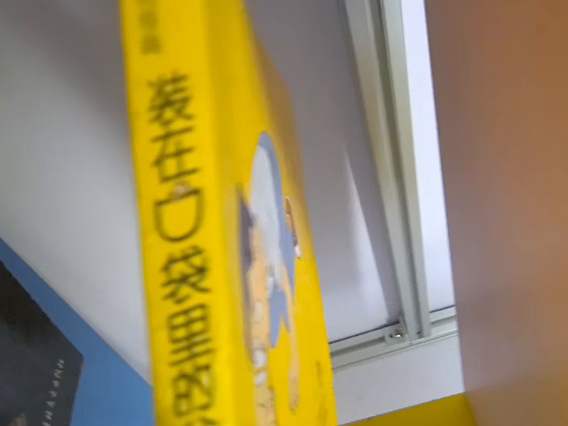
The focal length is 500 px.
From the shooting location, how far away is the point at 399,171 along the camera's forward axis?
0.398 metres

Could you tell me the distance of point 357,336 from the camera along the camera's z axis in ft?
2.198

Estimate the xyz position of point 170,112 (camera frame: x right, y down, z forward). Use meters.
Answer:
(-0.014, -0.011, 0.060)

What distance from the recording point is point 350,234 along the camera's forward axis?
492 millimetres

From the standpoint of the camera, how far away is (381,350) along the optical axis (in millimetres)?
665

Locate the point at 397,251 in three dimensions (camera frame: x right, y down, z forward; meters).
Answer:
(0.109, 0.037, 0.488)

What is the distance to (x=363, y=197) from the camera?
45.0 cm

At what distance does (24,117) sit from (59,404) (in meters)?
0.168

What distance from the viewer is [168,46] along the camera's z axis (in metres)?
0.061

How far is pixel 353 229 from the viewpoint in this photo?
0.487 metres

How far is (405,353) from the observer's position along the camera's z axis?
666 mm

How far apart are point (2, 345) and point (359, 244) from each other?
0.355 m

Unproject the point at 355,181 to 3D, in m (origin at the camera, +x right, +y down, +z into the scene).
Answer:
(0.060, -0.023, 0.433)

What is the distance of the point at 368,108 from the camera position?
0.343 meters

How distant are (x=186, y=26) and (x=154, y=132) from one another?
0.013 meters
